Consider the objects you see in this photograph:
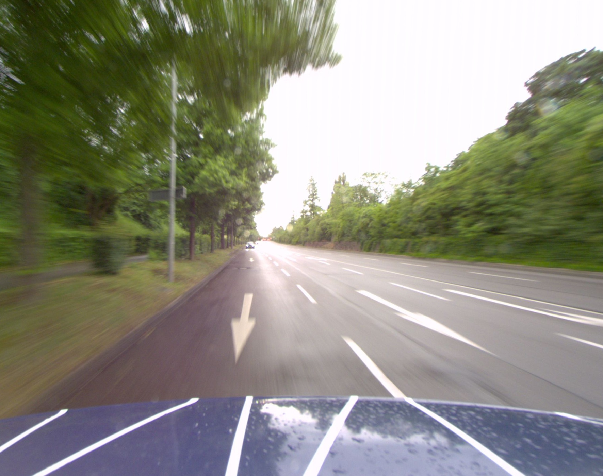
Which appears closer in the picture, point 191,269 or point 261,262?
point 191,269

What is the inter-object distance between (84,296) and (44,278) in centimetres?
165

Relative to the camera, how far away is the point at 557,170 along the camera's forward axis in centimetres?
1679

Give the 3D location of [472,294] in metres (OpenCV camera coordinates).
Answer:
(4.69, 1.62, 9.75)

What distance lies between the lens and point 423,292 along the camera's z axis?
9.95 meters

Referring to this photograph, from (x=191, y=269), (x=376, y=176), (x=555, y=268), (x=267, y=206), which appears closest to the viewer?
(x=191, y=269)

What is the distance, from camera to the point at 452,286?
455 inches

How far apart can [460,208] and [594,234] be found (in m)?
9.73

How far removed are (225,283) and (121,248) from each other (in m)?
4.65

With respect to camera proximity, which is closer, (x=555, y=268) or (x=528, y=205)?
(x=555, y=268)

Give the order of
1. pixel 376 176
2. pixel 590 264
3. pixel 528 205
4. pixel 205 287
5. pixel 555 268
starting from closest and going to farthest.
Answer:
pixel 205 287 → pixel 590 264 → pixel 555 268 → pixel 528 205 → pixel 376 176

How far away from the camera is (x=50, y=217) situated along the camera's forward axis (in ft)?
44.7

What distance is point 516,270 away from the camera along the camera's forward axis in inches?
663

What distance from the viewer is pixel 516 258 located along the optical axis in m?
17.9

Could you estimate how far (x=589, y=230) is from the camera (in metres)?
15.0

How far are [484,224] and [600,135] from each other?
6.41 metres

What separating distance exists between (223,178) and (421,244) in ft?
60.1

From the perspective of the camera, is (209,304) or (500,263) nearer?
(209,304)

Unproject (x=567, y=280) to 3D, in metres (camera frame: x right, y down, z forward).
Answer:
(9.62, 1.59, 13.39)

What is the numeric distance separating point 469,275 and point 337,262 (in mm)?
9461

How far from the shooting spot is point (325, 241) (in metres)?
56.6

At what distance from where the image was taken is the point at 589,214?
1530 centimetres

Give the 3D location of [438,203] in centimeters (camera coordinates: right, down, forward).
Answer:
(926, -242, 2384)
